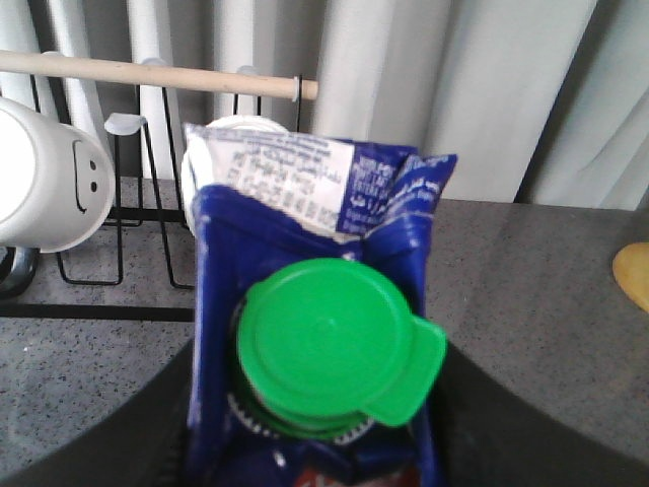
Quick one: is the round green cap under 0.019 m wide? Reply YES or NO.
NO
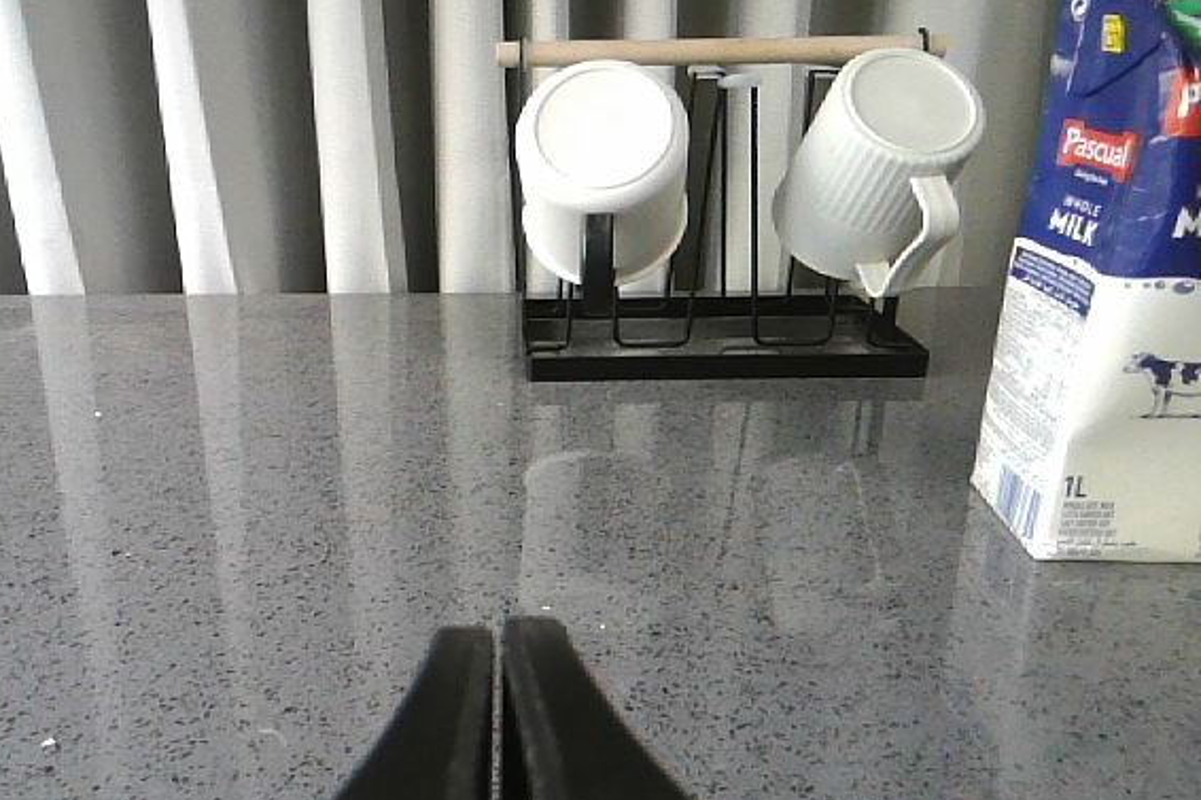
Quick one: is the cup @ (864, 206) under 0.059 m wide? Reply YES or NO.
NO
